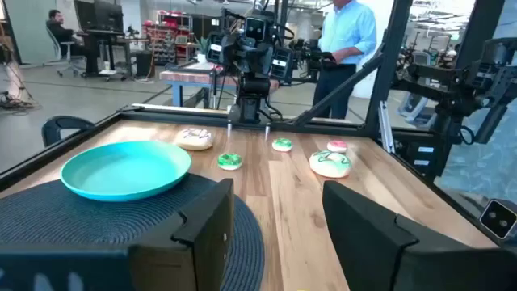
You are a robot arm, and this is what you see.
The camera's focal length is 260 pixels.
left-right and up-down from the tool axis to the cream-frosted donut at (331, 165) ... 0.135 metres to the right, 0.160 metres down.
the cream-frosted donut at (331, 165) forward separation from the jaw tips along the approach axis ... 0.398 metres.
